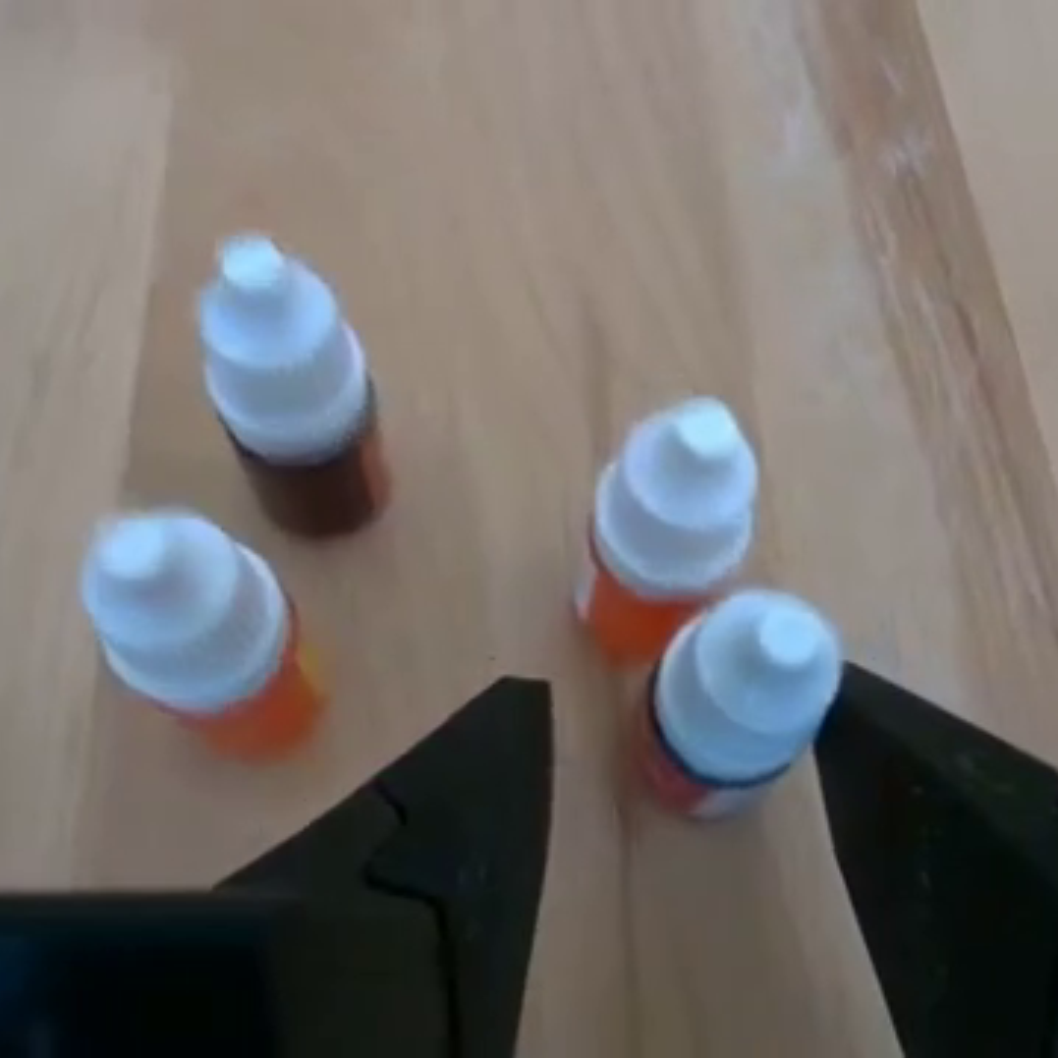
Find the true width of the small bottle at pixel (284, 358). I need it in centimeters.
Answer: 1.7 cm
